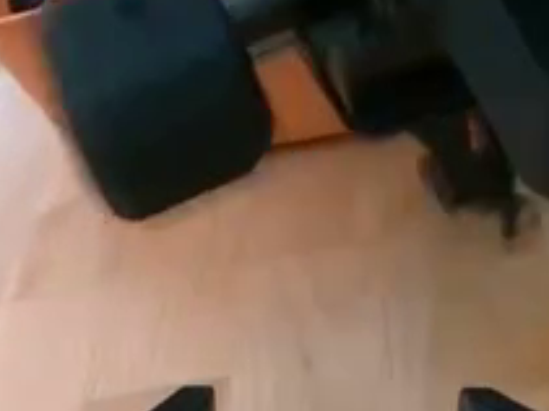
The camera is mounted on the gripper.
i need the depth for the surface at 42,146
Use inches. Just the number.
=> 15.0
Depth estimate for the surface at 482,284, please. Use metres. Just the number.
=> 0.235
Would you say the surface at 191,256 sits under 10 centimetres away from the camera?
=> No.
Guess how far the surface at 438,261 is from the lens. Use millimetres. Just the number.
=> 246
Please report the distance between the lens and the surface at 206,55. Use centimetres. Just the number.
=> 16.5
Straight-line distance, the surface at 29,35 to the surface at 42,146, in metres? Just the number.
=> 0.102
